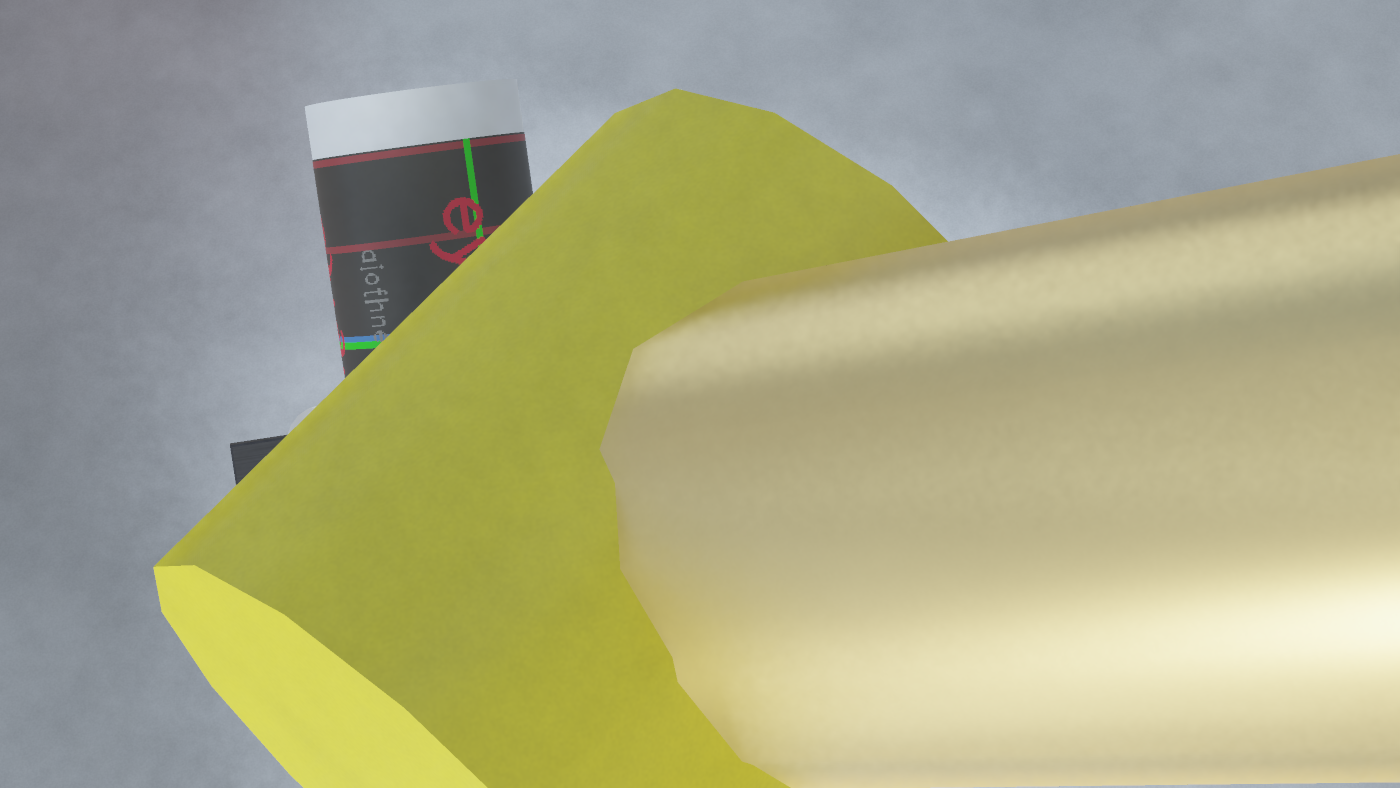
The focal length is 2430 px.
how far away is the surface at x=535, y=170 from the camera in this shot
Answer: I'd estimate 101.0 cm.
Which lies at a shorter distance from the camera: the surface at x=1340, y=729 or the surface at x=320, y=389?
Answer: I'd say the surface at x=1340, y=729.
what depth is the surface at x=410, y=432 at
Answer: Estimated at 36.4 cm.
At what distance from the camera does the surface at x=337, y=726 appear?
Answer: 37.5 cm or so.
